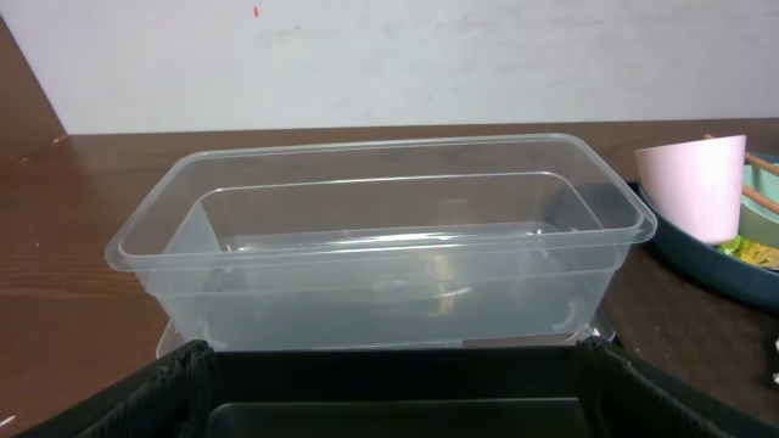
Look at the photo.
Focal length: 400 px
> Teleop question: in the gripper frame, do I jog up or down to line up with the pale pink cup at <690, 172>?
Down.
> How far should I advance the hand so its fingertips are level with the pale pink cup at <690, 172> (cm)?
~21.9 cm.
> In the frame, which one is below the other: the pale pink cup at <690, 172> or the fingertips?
The fingertips.
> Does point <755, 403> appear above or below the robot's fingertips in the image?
Below.
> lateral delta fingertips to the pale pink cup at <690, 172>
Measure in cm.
23.2 cm to the right.
